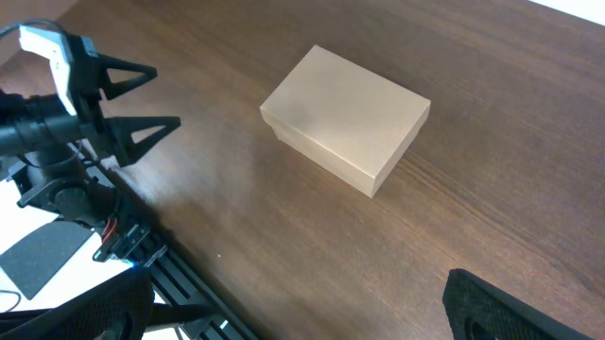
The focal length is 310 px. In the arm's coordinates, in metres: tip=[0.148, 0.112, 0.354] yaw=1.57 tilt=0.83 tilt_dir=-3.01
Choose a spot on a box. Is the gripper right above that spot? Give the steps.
Box: at (338, 112)
Spot straight below the gripper: (339, 291)
Error right in the image ~ 0.013 m
Error up in the image ~ 0.228 m
Image right, in the arm's axes = (cos(yaw), sin(yaw)) = (cos(1.57), sin(1.57)) = (0.001, 1.000)
Image up, in the arm's axes = (-sin(yaw), cos(yaw)) = (-1.000, 0.001)
Move = error right * image right + error up * image up = 0.013 * (0.001, 1.000) + 0.228 * (-1.000, 0.001) = (-0.228, 0.013) m
Goal = tip + move = (0.148, 0.112) + (-0.228, 0.013) = (-0.080, 0.125) m
Length of the move = sqrt((-0.228)**2 + 0.013**2) = 0.228 m
Lined up (within 0.02 m)? 0.228 >= 0.02, so no
